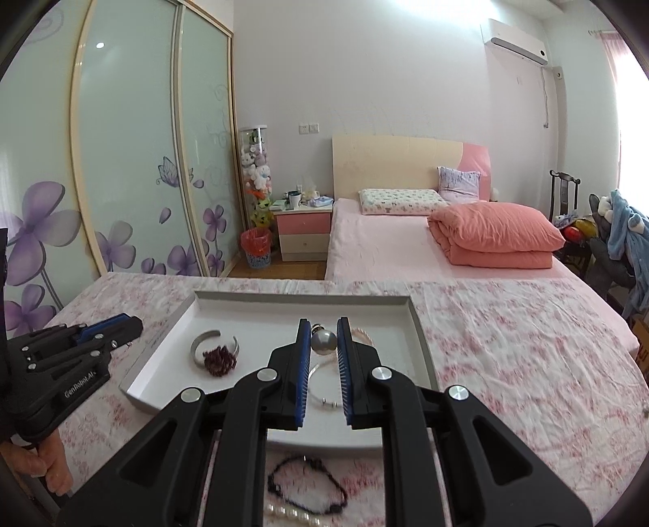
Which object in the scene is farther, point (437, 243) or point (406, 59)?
point (406, 59)

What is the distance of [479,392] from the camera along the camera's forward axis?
0.205 m

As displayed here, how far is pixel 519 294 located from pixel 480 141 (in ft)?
7.223

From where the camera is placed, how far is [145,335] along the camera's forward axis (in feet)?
1.005

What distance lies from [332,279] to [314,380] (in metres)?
0.794

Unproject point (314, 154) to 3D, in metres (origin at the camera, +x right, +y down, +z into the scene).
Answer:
(-0.083, -0.954, 2.060)

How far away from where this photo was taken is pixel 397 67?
1.618 meters

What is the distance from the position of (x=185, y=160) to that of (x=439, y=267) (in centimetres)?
158.3

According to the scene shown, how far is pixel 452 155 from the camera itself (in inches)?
73.15

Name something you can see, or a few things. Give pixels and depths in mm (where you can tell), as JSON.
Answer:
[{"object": "grey pearl ball", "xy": [323, 341], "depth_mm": 118}, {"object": "tray", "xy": [162, 345], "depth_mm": 268}, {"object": "white pearl strand", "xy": [292, 514]}, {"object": "black cord bracelet", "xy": [308, 485]}, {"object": "bed", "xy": [406, 247], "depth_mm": 1250}, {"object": "silver cuff", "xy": [213, 345]}]

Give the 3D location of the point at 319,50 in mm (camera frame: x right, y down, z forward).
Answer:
(-36, -1862, 1602)

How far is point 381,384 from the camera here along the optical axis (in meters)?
0.068

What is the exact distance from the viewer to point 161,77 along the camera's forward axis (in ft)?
3.042

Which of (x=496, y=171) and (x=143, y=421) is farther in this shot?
(x=496, y=171)

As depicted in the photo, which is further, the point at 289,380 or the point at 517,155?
the point at 517,155

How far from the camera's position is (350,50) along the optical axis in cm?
158.4

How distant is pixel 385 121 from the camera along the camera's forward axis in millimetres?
1869

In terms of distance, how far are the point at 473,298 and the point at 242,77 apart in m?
2.453
